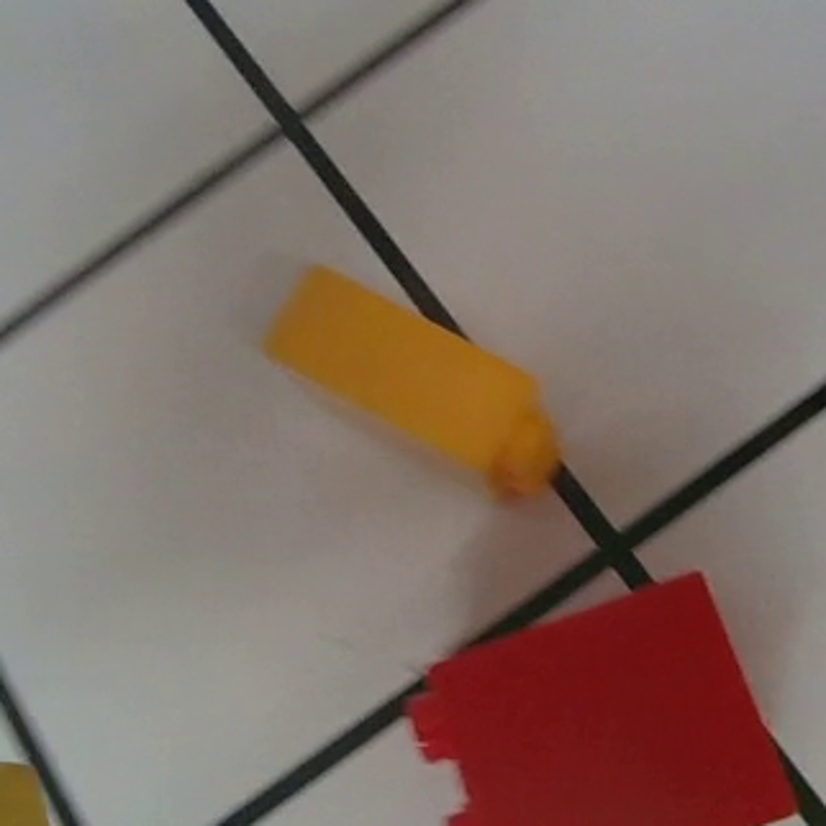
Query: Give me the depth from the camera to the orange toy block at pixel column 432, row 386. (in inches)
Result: 5.6
